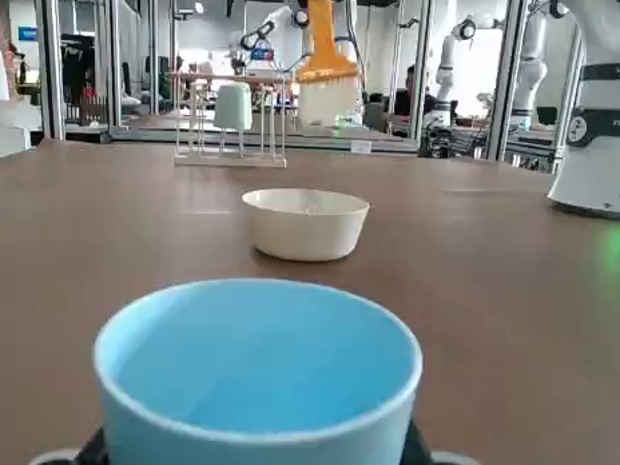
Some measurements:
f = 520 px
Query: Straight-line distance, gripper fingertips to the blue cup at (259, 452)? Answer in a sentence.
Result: The blue cup at (259, 452) lies roughly 7.3 cm from the fingertips.
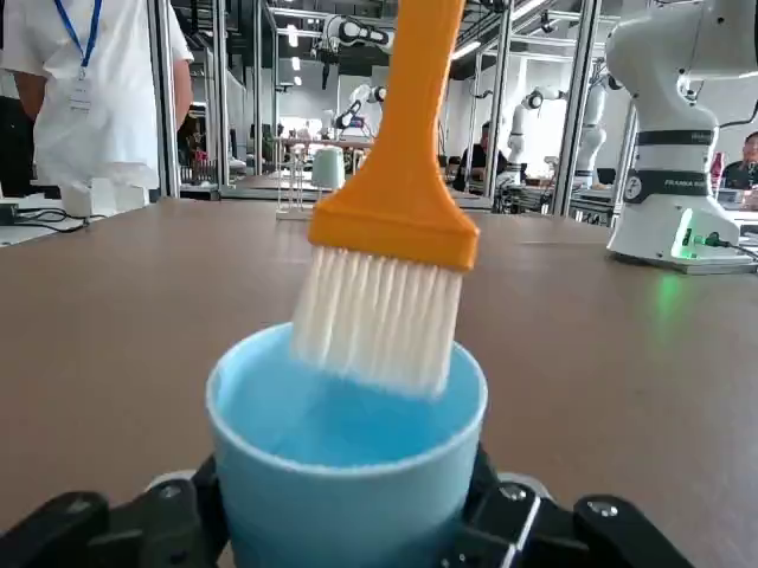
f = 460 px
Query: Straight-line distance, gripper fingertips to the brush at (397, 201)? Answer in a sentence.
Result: The brush at (397, 201) lies roughly 8.7 cm from the fingertips.
